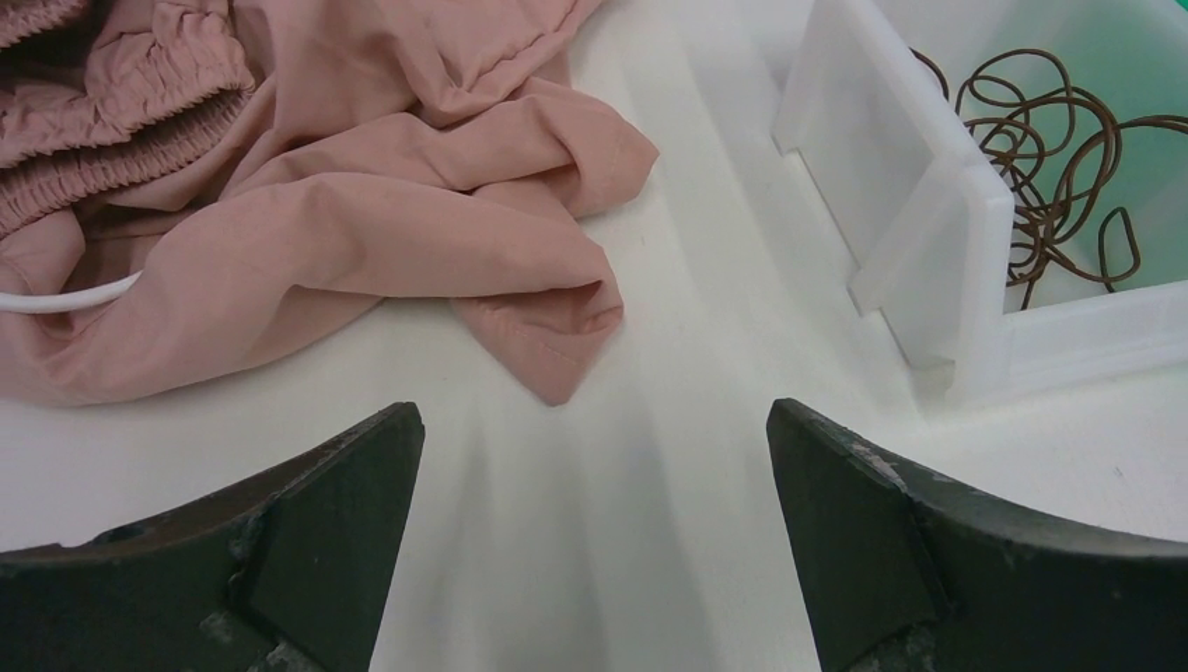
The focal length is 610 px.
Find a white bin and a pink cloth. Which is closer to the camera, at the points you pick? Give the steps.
White bin: pixel (909, 182), depth ≈ 19.7 cm
Pink cloth: pixel (406, 84), depth ≈ 22.8 cm
Comparison: 19.7 < 22.8
Closer: white bin
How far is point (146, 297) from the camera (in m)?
0.18
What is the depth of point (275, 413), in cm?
21.0
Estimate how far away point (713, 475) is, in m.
0.20
